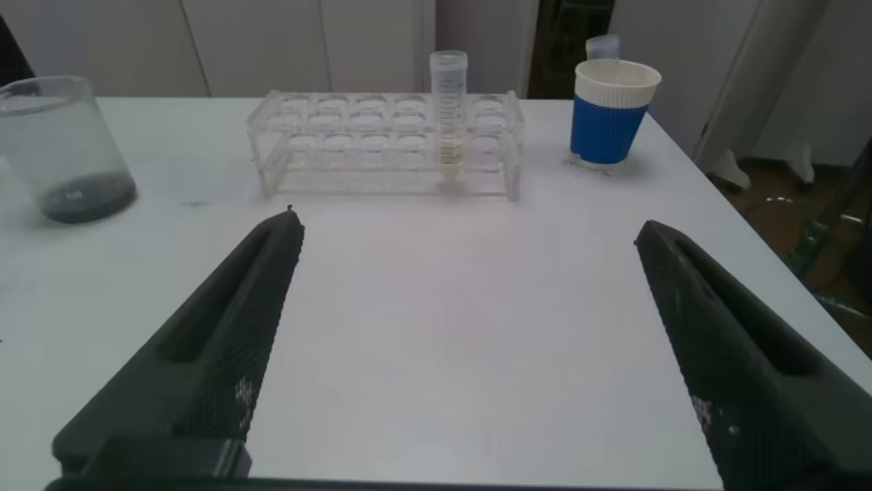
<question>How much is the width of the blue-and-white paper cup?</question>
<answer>Roughly 2.4 inches.</answer>
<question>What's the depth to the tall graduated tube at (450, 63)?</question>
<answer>About 14.1 inches.</answer>
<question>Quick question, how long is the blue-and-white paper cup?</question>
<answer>4.0 inches, roughly.</answer>
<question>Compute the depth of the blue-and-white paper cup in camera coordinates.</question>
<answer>16.8 inches or so.</answer>
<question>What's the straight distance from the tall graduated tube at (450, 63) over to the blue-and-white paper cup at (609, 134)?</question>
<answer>Somewhere around 6.9 inches.</answer>
